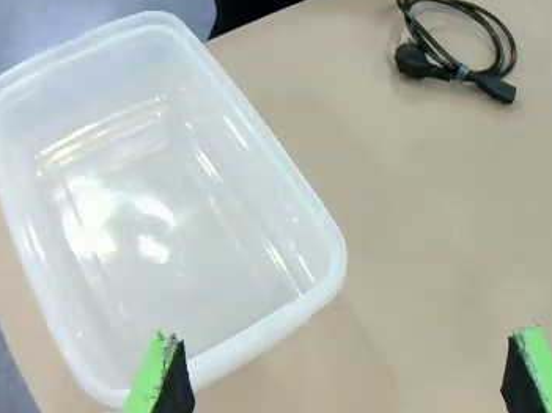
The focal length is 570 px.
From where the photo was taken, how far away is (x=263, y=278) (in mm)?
505

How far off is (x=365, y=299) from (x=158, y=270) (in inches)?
7.40

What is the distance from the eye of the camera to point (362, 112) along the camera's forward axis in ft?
2.00

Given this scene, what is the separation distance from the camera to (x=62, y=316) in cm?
37.3

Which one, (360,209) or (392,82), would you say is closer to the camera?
(360,209)

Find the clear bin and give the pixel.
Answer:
(272, 148)

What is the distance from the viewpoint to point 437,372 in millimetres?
463

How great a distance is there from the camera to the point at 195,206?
544 mm

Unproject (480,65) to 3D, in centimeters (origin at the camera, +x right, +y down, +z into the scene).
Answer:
(24.7, -17.4, 65.2)

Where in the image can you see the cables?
(460, 46)

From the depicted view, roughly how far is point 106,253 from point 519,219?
1.332 feet

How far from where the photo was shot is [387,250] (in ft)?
1.72

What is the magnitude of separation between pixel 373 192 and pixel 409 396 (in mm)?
204

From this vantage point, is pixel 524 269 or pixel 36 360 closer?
pixel 36 360

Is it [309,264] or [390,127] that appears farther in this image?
[390,127]

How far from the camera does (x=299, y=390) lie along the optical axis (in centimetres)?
45.6

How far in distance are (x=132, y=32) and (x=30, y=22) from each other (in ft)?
5.83

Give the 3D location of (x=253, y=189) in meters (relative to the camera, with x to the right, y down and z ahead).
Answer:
(-0.020, -0.016, 0.523)

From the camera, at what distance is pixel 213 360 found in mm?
361
